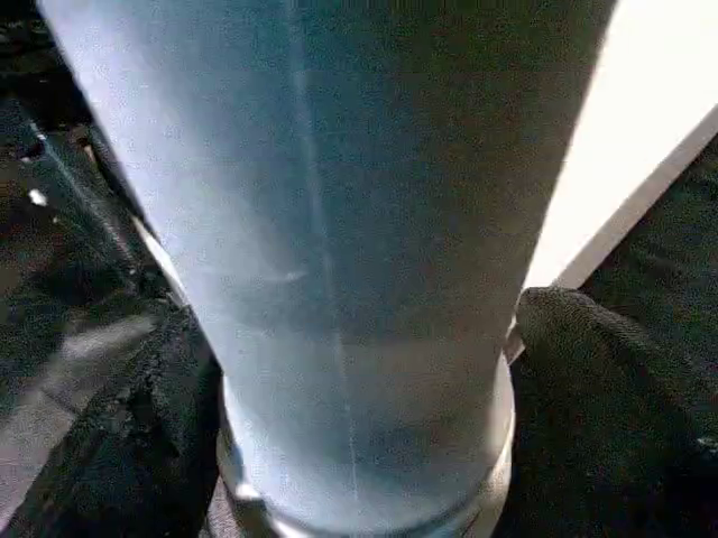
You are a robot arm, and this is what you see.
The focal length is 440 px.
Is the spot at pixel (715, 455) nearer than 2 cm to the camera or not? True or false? False.
